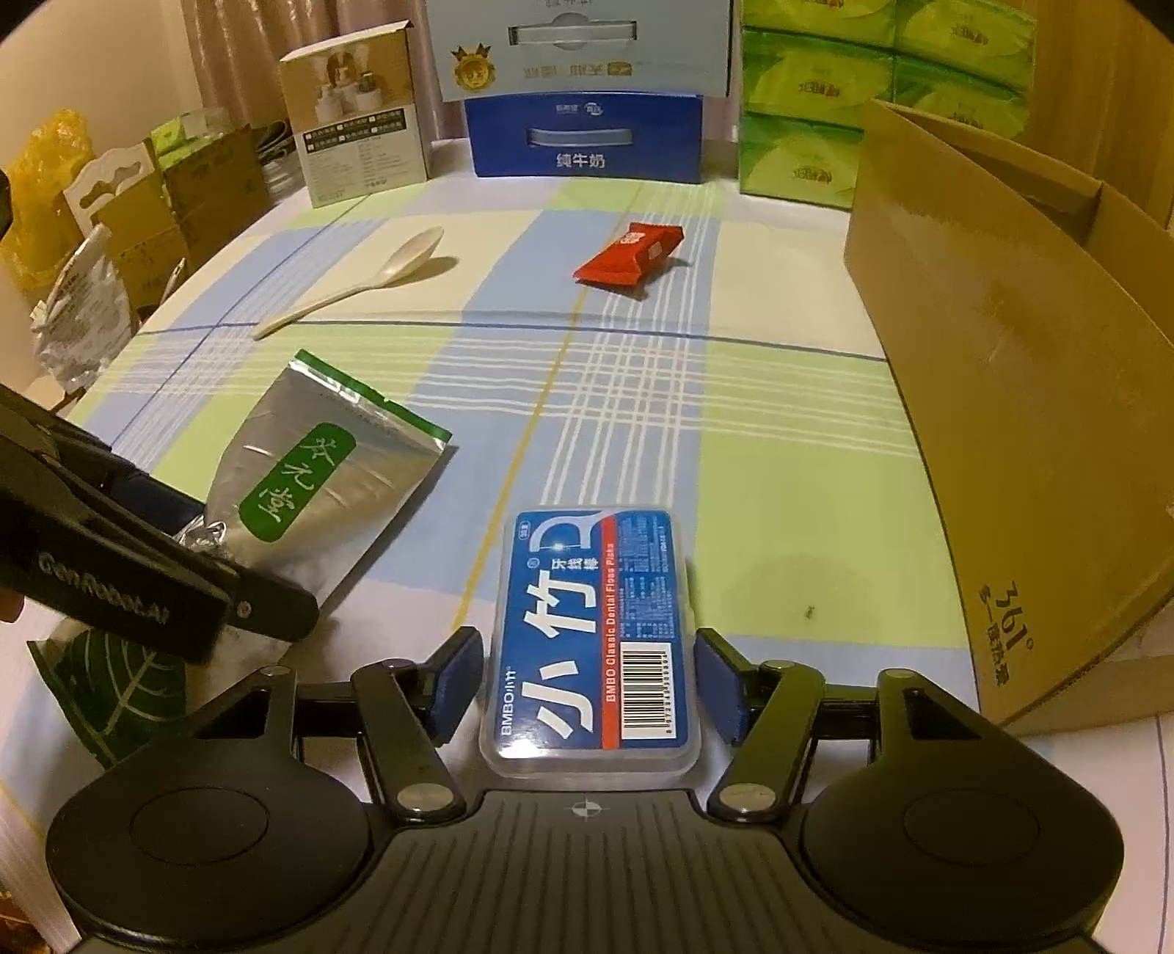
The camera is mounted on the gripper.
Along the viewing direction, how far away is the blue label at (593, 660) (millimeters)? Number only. 124
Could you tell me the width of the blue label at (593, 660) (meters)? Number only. 0.043
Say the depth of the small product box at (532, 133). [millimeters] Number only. 432
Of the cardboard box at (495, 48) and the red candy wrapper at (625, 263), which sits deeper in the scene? cardboard box
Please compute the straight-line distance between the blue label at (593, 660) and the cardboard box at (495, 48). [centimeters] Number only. 51.6
